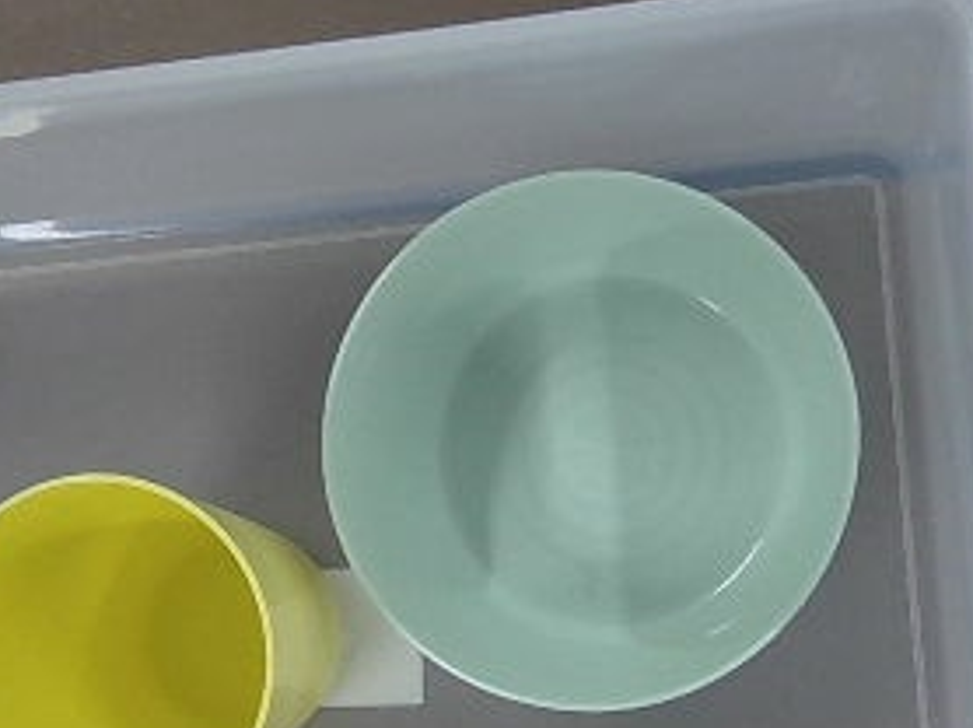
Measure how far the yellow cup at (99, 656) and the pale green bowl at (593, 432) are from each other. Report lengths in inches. 5.2 inches.
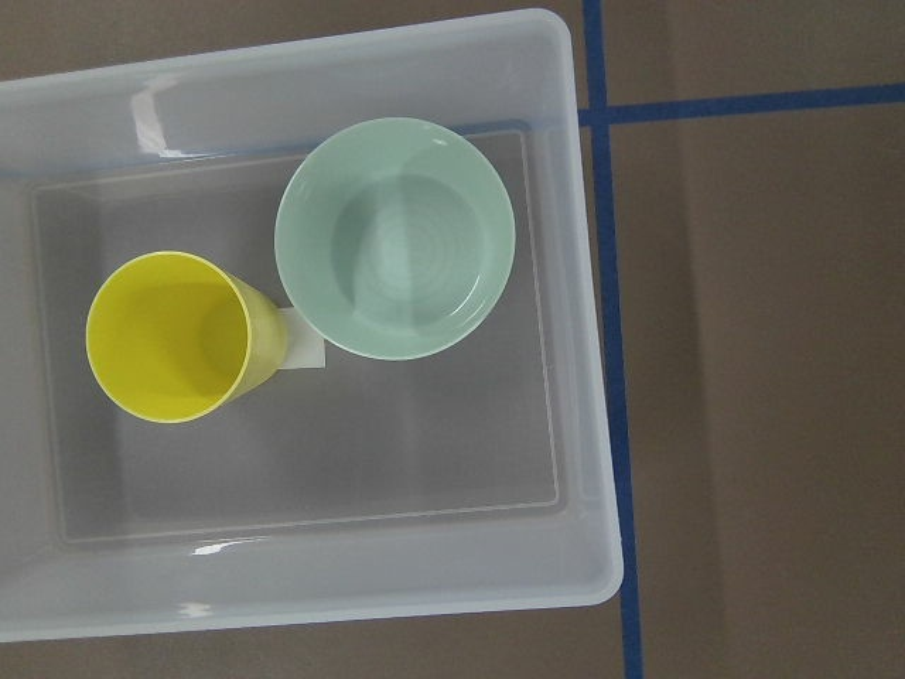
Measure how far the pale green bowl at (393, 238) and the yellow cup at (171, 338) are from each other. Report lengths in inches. 5.1 inches.
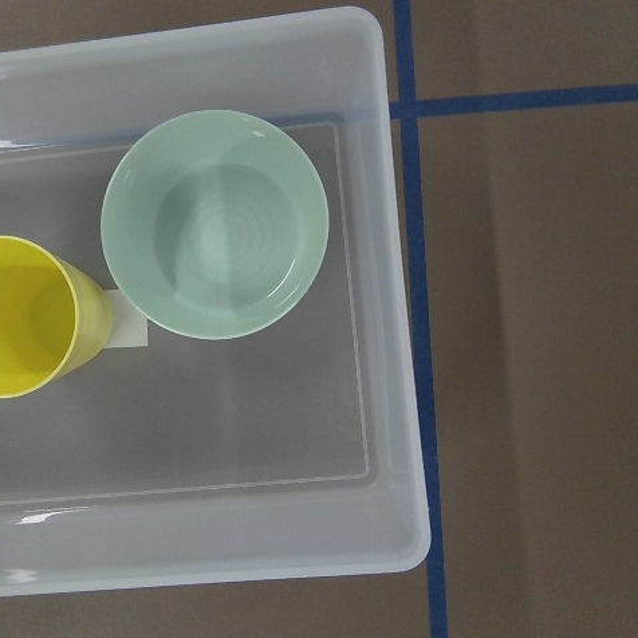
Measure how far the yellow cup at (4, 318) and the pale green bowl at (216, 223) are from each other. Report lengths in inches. 5.2 inches.
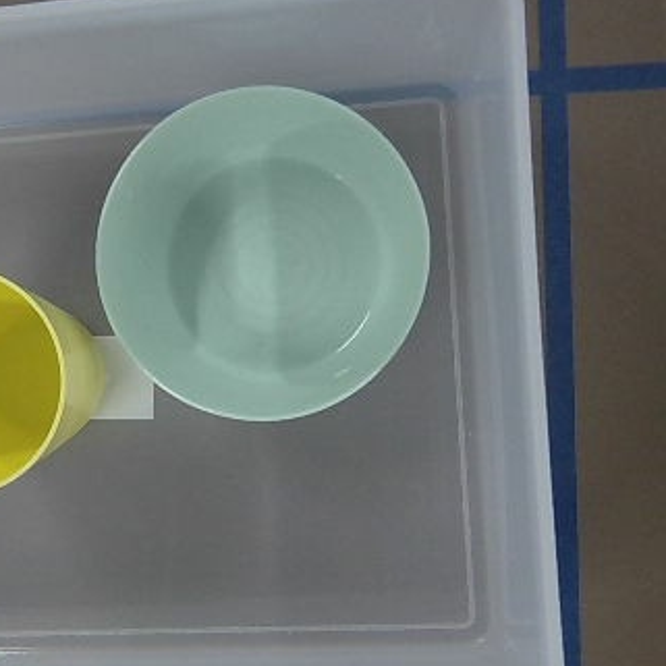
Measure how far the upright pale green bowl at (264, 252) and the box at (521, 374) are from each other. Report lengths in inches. 5.0 inches.
